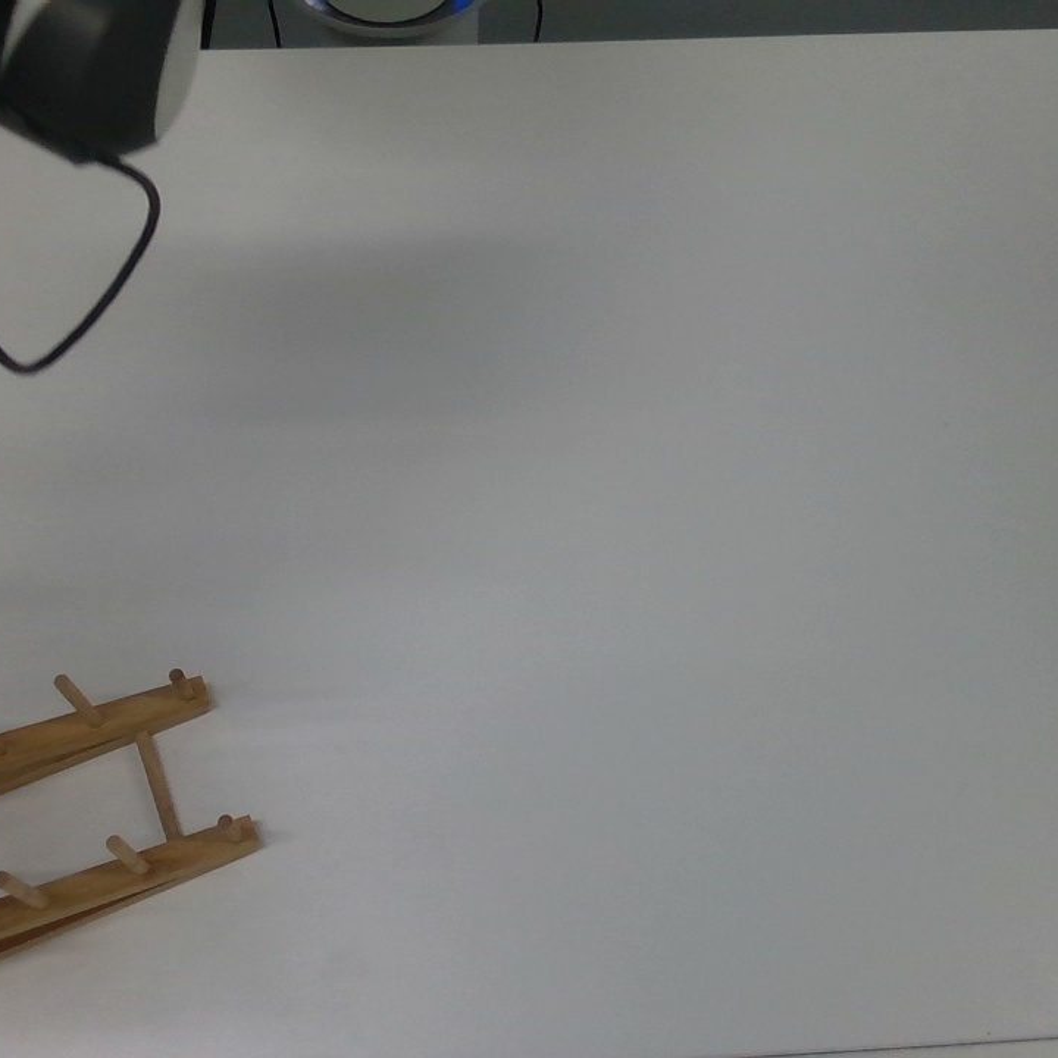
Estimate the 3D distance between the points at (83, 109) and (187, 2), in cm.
6.5
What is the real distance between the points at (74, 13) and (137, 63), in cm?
3.0
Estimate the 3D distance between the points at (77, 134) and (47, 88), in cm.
2.2
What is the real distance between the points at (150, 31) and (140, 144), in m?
0.055
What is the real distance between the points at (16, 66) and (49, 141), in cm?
4.1
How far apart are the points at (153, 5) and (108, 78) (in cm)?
3.5
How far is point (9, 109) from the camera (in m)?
0.546
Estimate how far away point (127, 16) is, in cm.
52.3
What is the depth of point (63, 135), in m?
0.553
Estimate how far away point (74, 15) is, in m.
0.518
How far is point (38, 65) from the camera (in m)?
0.525
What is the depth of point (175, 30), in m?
0.542
